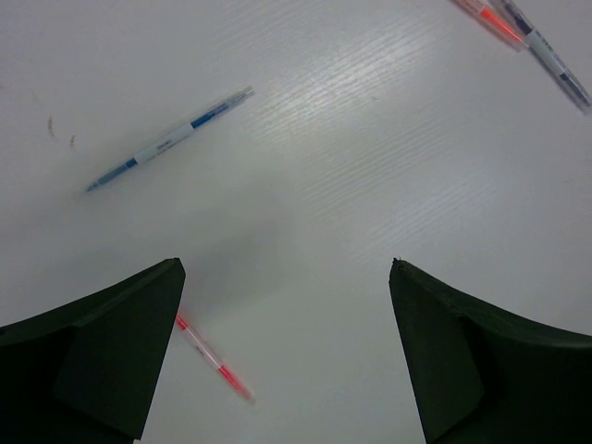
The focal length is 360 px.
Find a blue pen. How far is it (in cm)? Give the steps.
Position in the image: (186, 129)
Edge pixels: (86, 191), (252, 90)
Size in pixels = sqrt((252 - 86)^2 + (191 - 90)^2) = 194 px
Real size ≈ 14.7 cm
Distance = focal length * real size / size in pixels = 360 * 14.7 / 194 = 27.3 cm
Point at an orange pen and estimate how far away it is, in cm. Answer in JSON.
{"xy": [506, 31], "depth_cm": 29.9}
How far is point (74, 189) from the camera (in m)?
0.27
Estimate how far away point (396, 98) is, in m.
0.30
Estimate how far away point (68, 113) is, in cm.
25.8
